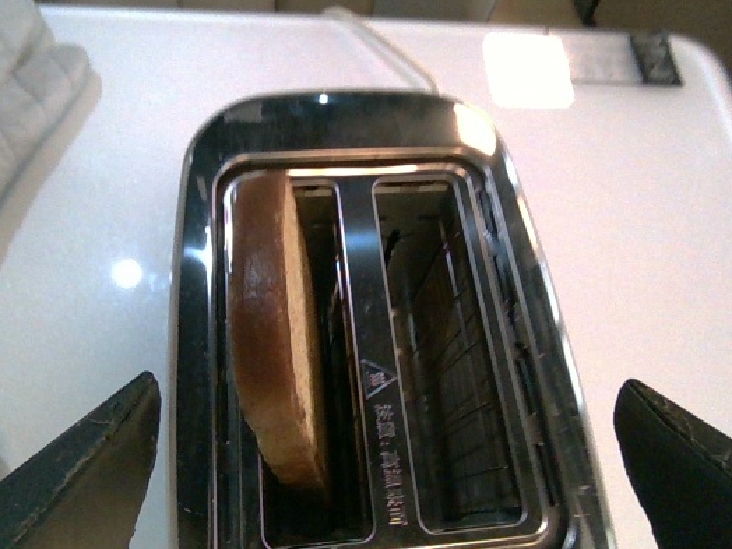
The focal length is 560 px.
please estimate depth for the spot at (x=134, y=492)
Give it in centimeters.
8.8 cm.
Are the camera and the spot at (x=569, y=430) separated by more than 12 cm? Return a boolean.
True
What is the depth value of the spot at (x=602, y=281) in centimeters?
47.0 cm.
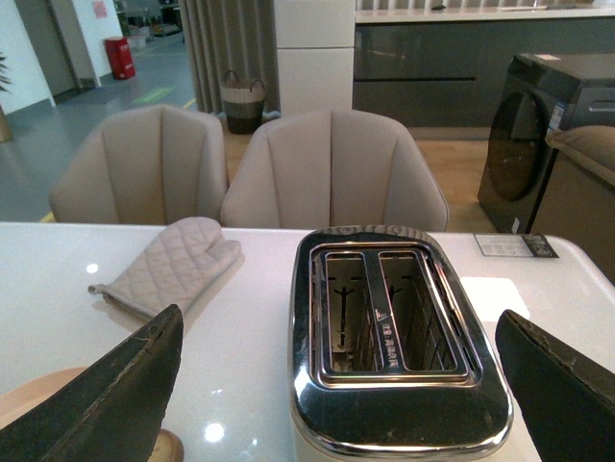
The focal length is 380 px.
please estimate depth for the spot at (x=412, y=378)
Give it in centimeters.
26.2 cm.
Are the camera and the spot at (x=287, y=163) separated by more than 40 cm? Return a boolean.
True
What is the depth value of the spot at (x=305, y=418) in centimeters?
24.4 cm.
